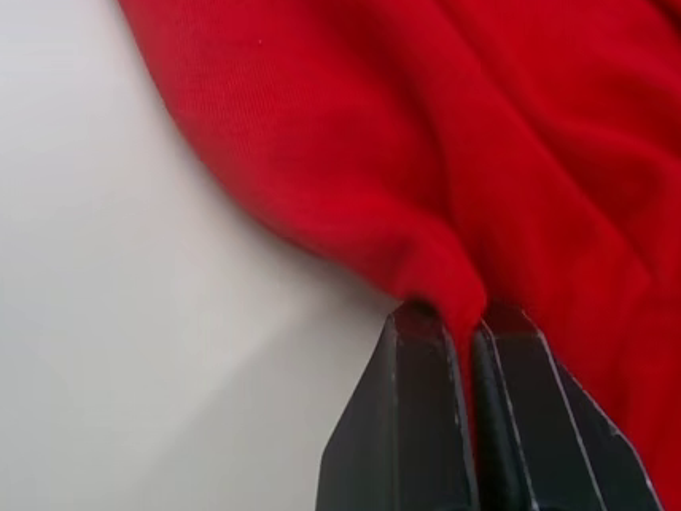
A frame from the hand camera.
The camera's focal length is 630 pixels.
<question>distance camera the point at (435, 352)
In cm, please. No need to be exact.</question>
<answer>Approximately 7 cm.</answer>
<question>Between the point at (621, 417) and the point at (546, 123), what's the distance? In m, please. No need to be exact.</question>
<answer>About 0.05 m apart.</answer>
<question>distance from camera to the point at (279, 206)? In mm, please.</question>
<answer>That's 98 mm.</answer>
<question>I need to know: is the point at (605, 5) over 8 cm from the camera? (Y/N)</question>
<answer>Y.</answer>
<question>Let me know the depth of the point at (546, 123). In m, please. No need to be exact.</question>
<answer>It's about 0.11 m away.</answer>
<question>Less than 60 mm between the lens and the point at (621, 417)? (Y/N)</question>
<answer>N.</answer>
